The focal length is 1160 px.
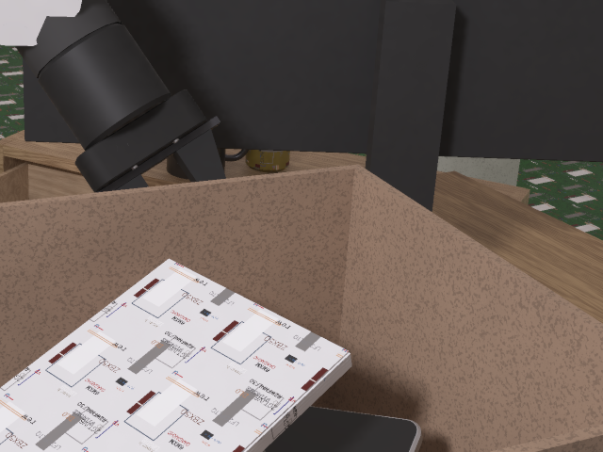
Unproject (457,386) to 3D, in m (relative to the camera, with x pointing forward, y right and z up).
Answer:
(0.629, 0.085, -0.087)

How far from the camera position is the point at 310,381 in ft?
1.758

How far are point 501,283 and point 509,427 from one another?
0.075m

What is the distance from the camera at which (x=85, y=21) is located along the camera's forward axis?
0.759 meters

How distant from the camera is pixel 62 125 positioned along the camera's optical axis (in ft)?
3.049

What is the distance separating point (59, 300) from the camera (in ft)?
2.113

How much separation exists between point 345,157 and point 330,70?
2.916 ft

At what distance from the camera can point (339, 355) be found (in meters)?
0.547

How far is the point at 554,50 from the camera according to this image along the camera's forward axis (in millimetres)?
939

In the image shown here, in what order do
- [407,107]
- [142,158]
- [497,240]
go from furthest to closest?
[497,240], [407,107], [142,158]

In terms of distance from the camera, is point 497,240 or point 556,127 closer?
point 556,127

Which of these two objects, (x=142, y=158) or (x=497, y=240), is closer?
(x=142, y=158)

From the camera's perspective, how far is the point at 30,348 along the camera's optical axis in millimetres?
647

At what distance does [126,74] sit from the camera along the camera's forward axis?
29.99 inches

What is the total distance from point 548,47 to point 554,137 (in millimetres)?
78

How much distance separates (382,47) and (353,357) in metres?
0.280

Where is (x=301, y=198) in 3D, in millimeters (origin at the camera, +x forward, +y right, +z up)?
(693, 0, 17)
